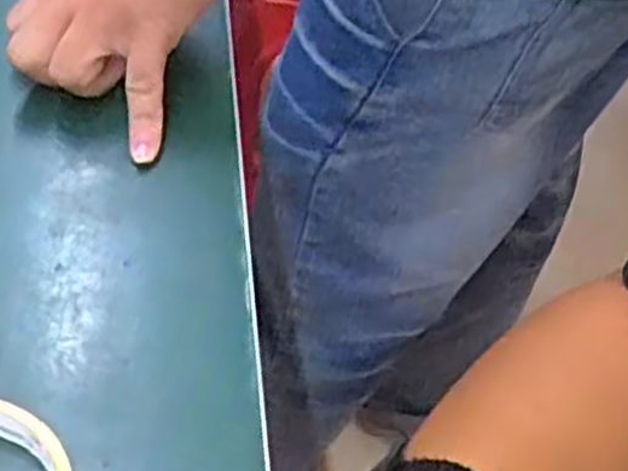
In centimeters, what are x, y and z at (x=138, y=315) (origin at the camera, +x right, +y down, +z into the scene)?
(-7.7, 3.5, 39.7)

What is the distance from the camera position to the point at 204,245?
0.420 metres

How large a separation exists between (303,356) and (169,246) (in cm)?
46.8

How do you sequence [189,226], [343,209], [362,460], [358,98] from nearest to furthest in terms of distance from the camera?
[189,226] < [358,98] < [343,209] < [362,460]

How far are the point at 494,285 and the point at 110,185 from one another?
709mm

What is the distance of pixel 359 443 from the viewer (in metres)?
1.280

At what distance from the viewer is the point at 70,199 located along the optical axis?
434 millimetres

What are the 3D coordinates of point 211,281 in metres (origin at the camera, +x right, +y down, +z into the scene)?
(-0.046, 0.021, 0.411)

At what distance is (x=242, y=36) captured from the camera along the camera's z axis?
1.253 metres

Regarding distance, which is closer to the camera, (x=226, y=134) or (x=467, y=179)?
(x=226, y=134)

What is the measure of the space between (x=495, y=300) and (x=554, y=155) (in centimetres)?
33.2

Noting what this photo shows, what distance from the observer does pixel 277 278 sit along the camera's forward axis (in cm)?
81.9

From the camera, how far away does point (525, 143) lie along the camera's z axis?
2.472ft

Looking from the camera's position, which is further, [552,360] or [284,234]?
[284,234]

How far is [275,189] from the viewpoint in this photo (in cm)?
74.2

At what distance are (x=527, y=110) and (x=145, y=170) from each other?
1.168 ft

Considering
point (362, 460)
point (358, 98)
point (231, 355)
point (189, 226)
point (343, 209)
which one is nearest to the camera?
point (231, 355)

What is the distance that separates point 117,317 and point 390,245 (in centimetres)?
41.7

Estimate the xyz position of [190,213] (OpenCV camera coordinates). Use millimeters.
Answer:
(-59, -11, 432)

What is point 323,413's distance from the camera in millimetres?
940

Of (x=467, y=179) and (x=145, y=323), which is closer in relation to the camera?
(x=145, y=323)

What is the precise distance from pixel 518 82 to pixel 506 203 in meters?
0.176

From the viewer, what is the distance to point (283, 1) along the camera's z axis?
1200 mm
